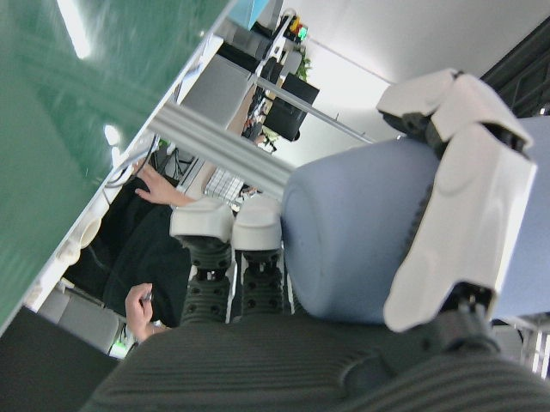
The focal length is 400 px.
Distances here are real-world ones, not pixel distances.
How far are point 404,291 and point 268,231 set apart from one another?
0.067 metres

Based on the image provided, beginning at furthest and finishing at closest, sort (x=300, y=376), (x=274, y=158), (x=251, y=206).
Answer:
(x=274, y=158)
(x=251, y=206)
(x=300, y=376)

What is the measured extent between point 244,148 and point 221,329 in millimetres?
528

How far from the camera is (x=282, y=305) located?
0.165m

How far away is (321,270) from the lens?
0.106 meters

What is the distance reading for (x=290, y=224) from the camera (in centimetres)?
13.3

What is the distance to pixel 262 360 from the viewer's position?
0.260ft

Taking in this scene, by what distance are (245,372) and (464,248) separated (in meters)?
0.046

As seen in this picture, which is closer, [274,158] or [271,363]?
[271,363]

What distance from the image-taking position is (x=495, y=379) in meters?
0.058

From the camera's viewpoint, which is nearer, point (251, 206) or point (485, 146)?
point (485, 146)

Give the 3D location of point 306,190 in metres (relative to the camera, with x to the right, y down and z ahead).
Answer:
(0.009, -0.006, 0.118)

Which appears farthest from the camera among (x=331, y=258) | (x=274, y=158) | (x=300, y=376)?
(x=274, y=158)

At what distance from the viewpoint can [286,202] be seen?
13.7cm

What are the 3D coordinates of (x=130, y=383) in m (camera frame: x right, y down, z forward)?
(-0.028, 0.034, 0.077)

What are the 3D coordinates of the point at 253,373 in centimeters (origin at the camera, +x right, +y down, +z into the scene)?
(-0.4, 3.1, 7.6)

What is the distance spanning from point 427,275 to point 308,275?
0.047m

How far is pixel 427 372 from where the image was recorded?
0.203 feet

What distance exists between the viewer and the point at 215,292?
0.546ft

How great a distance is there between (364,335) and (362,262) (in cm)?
2.0

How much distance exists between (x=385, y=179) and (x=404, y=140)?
18 mm

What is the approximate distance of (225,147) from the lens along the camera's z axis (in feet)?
1.980

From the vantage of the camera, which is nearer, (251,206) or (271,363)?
(271,363)
